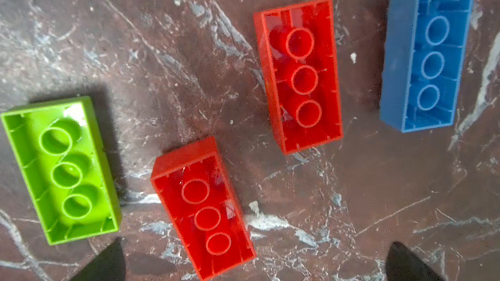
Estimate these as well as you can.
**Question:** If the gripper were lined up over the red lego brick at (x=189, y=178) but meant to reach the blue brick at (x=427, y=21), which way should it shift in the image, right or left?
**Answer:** Right.

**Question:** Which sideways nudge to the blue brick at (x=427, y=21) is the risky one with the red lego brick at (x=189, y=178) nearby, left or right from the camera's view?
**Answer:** Left.

